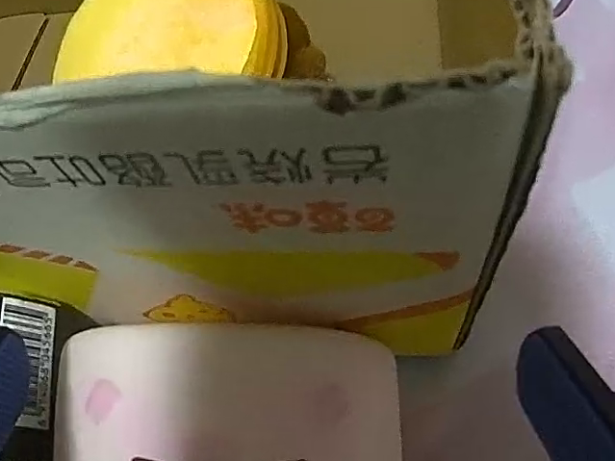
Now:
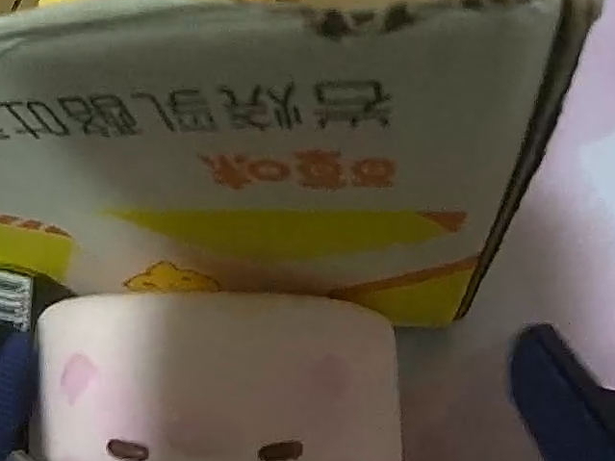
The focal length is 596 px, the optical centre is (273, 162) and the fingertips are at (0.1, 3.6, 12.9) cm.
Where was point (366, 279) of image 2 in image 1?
[369, 312]
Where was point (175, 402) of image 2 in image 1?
[193, 424]
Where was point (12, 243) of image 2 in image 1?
[39, 275]
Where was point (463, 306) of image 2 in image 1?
[461, 336]
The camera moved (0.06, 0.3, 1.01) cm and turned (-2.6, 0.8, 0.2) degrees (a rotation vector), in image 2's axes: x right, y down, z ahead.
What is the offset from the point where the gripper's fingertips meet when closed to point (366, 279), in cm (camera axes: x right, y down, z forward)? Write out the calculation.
Match in image 1: (369, 312)
Lens distortion: small
With the camera's turn undone = (369, 312) rotated by (2.6, -0.8, -0.2) degrees = (360, 283)
Disparity in x = 360 - 366 = -6 px, too small to triangulate
Estimated depth ≈ 11.1 cm
Right of the camera = (x - centre x) · depth / focal length = (366 - 273) · 11.1 / 596 = 1.7 cm
Down from the camera = (y - centre y) · depth / focal length = (279 - 162) · 11.1 / 596 = 2.2 cm
Offset = (right, down, depth) - fingertips = (1.7, 2.2, 11.1) - (0.1, 3.6, 12.9) = (1.6, -1.4, -1.8) cm
Between the fingers? no
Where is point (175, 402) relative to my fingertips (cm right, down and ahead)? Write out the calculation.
Match in image 1: (193, 424)
Lens distortion: large, but it mostly cancels out here
With the camera's turn undone = (193, 424) rotated by (2.6, -0.8, -0.2) degrees = (187, 393)
Disparity in x = 187 - 175 = 12 px
Pixels from centre = 187 - 273 = -86 px
Depth = (focal length · move right - pixels from centre · move ahead) / disparity = (596 · 0.06 - (-86) · 1.01) / 12 = (35.76 - (-86.86)) / 12 = 122.62 / 12 = 10.2 cm
Right of the camera ≈ -1.8 cm
Down from the camera ≈ 4.4 cm
Offset = (right, down, depth) - fingertips = (-1.8, 4.4, 10.2) - (0.1, 3.6, 12.9) = (-1.9, 0.8, -2.7) cm
Between the fingers? maybe
